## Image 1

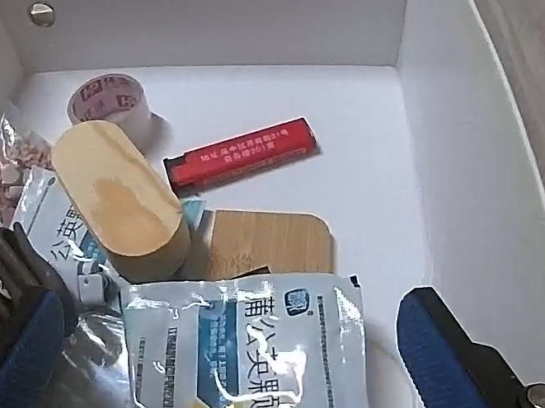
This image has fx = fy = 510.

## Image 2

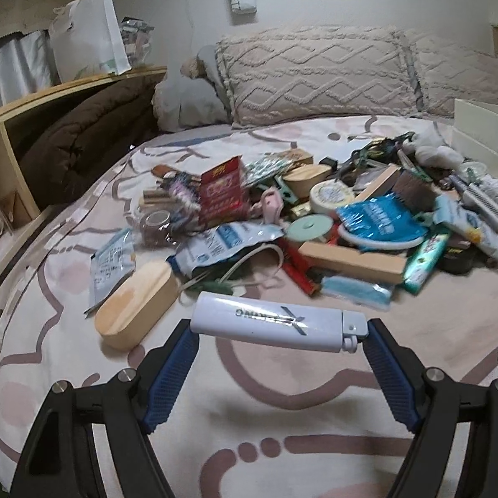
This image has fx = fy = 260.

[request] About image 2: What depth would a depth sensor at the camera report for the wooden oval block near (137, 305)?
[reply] 17.1 cm
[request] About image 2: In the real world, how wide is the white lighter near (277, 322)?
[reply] 1.8 cm
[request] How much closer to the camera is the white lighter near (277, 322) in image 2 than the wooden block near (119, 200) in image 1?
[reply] 11.0 cm
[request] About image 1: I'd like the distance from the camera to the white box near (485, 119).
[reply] 14.6 cm
